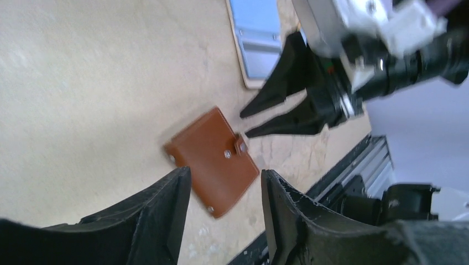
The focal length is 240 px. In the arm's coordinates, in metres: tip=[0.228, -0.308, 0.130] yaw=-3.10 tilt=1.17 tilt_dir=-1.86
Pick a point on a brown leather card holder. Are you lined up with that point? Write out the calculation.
Brown leather card holder: pixel (206, 148)
Where the gripper would land if lowered straight down: (155, 178)
Error right in the picture ≈ 0.044 m
Error up in the picture ≈ 0.032 m
Picture right, in the arm's axes = (cos(yaw), sin(yaw)) = (cos(-3.10), sin(-3.10)) = (-0.999, -0.042)
Picture up, in the arm's axes = (-sin(yaw), cos(yaw)) = (0.042, -0.999)
Move = error right * picture right + error up * picture up = 0.044 * (-0.999, -0.042) + 0.032 * (0.042, -0.999) = (-0.043, -0.034) m
Goal = tip + move = (0.228, -0.308) + (-0.043, -0.034) = (0.185, -0.342) m
Length of the move = sqrt((-0.043)^2 + (-0.034)^2) = 0.055 m
Lined up (within 0.02 m)? 0.055 >= 0.02, so no
